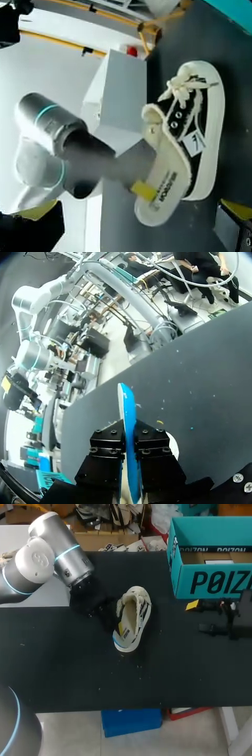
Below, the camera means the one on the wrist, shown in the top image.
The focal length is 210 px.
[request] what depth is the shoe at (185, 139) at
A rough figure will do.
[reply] In camera coordinates, the shoe at (185, 139) has a depth of 31 centimeters.
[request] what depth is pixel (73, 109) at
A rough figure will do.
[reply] In camera coordinates, pixel (73, 109) has a depth of 191 centimeters.
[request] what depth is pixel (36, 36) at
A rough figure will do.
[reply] In camera coordinates, pixel (36, 36) has a depth of 148 centimeters.
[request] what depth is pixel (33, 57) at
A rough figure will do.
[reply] In camera coordinates, pixel (33, 57) has a depth of 195 centimeters.
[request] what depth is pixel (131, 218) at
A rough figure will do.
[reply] In camera coordinates, pixel (131, 218) has a depth of 56 centimeters.
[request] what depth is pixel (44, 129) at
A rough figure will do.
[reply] In camera coordinates, pixel (44, 129) has a depth of 40 centimeters.
